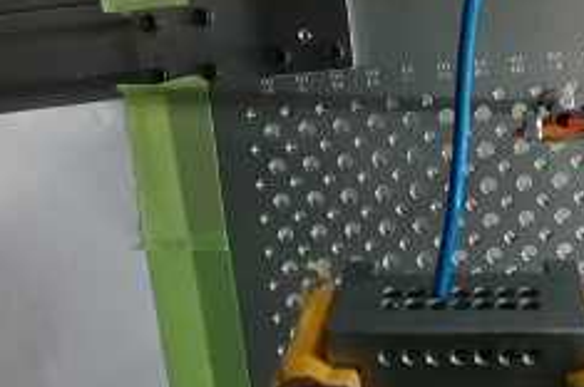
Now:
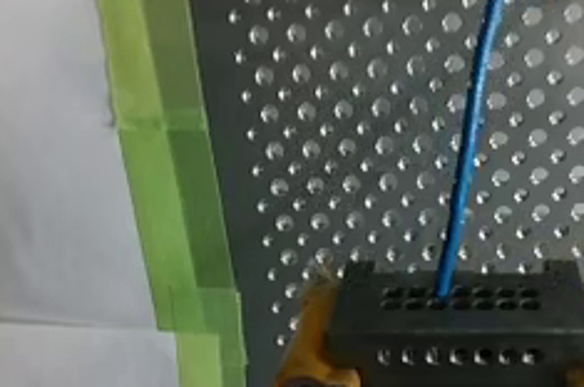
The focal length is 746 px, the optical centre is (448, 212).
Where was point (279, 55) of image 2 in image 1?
[296, 182]
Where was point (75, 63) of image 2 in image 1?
[108, 191]
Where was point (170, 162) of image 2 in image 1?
[193, 279]
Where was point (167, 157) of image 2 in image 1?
[191, 275]
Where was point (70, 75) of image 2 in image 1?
[103, 202]
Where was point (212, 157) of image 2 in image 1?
[232, 274]
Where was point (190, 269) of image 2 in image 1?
[209, 378]
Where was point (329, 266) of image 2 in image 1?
hidden
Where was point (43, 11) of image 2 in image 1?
[80, 146]
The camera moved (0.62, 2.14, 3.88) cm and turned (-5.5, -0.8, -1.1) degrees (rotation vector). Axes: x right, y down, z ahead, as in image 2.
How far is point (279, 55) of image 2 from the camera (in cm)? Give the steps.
Same point in image 1: (296, 182)
Lens distortion: small
Without the rotation = (296, 182) rotated by (5.5, 0.8, 1.1) degrees = (307, 107)
Shift in y = 107 − 55 = 52 px
Pixels from centre = 107 − 212 = -105 px
Depth = (focal length × move down − pixels from centre × move ahead) / shift = (746 × 2.14 − (-105) × 3.88) / 52 = (1596.44 − (-407.4)) / 52 = 2003.84 / 52 = 38.5 cm
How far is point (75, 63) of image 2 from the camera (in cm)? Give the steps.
Same point in image 1: (108, 191)
Lens distortion: small
Without the rotation = (108, 191) rotated by (5.5, 0.8, 1.1) degrees = (119, 113)
Shift in y = 113 − 63 = 50 px
Pixels from centre = 113 − 212 = -99 px
Depth = (focal length × move down − pixels from centre × move ahead) / shift = (746 × 2.14 − (-99) × 3.88) / 50 = (1596.44 − (-384.12)) / 50 = 1980.56 / 50 = 39.6 cm
